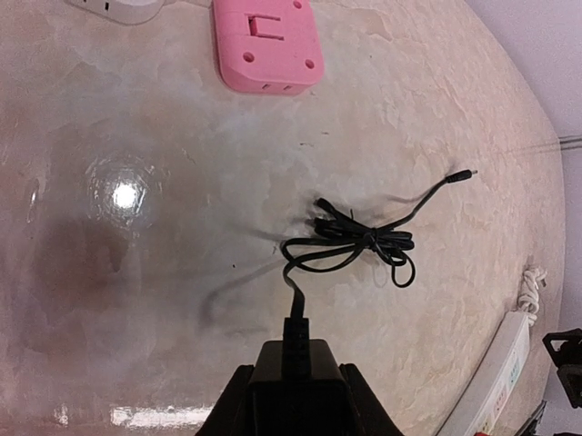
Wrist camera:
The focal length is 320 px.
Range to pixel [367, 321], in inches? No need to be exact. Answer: 8 inches
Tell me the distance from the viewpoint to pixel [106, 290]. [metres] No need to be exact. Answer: 0.12 metres
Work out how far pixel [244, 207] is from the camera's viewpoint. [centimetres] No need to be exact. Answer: 15 centimetres
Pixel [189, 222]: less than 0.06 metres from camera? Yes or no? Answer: no
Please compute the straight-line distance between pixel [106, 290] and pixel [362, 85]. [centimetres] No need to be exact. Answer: 19 centimetres
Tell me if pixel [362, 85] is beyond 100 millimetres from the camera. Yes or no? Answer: yes
